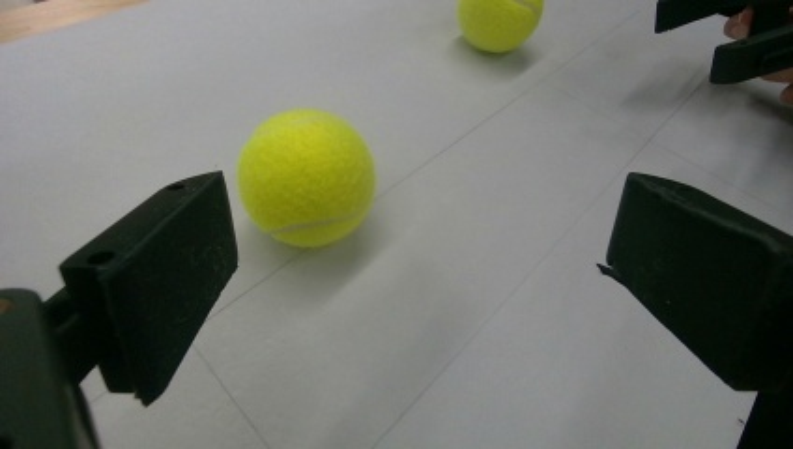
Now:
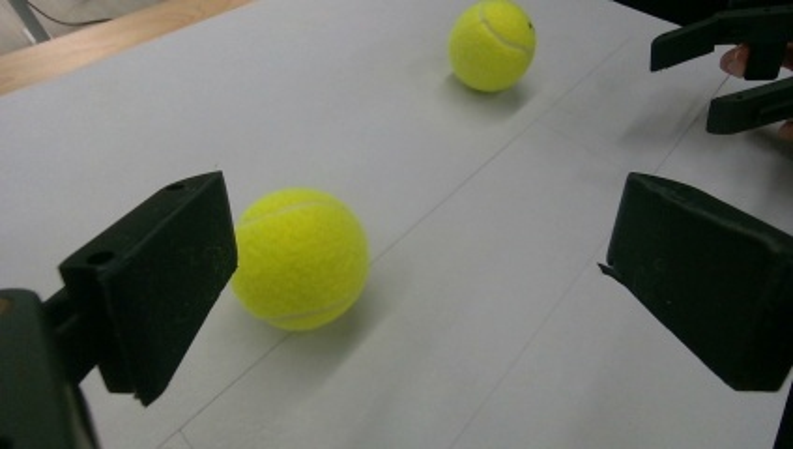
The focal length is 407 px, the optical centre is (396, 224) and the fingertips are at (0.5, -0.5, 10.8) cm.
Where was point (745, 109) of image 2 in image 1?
[749, 57]
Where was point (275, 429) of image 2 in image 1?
[279, 339]
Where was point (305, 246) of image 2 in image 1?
[315, 153]
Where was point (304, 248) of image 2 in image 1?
[314, 155]
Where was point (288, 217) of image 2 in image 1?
[300, 127]
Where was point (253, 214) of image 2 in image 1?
[265, 127]
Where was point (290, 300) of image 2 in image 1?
[299, 206]
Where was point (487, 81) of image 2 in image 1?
[494, 39]
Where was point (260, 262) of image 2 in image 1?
[271, 168]
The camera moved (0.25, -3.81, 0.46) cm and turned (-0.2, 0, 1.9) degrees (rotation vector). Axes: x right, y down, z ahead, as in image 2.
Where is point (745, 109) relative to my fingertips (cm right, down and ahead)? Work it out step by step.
Same point in image 1: (749, 57)
Lens distortion: small
Corrected for the turn = (749, 57) rotated by (0.2, 0, -1.9) degrees = (744, 44)
Parallax in y = 44 - 109 = -65 px
Pixels from centre = 44 - 224 = -180 px
Depth = (focal length * move down - pixels from centre * move ahead) / parallax = (407 * (-3.81) - (-180) * 0.46) / (-65) = (-1550.67 - (-82.8)) / (-65) = -1467.87 / (-65) = 22.6 cm
Right of the camera ≈ 19.6 cm
Down from the camera ≈ -6.5 cm
From the fingertips = (right, down, depth) - fingertips = (19.6, -6.5, 22.6) - (0.5, -0.5, 10.8) = (19.1, -6.0, 11.8) cm
Between the fingers? no
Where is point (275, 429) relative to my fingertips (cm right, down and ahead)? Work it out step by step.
Same point in image 1: (279, 339)
Lens distortion: small
Corrected for the turn = (279, 339) rotated by (0.2, 0, -1.9) degrees = (283, 341)
Parallax in y = 341 - 429 = -88 px
Pixels from centre = 341 - 224 = 117 px
Depth = (focal length * move down - pixels from centre * move ahead) / parallax = (407 * (-3.81) - 117 * 0.46) / (-88) = (-1550.67 - 53.82) / (-88) = -1604.49 / (-88) = 18.2 cm
Right of the camera = (x - centre x) * depth / focal length = (275 - 396) * 18.2 / 407 = -5.4 cm
Down from the camera = (y - centre y) * depth / focal length = (429 - 224) * 18.2 / 407 = 9.2 cm
From the fingertips = (right, down, depth) - fingertips = (-5.4, 9.2, 18.2) - (0.5, -0.5, 10.8) = (-5.9, 9.7, 7.4) cm
Between the fingers? no
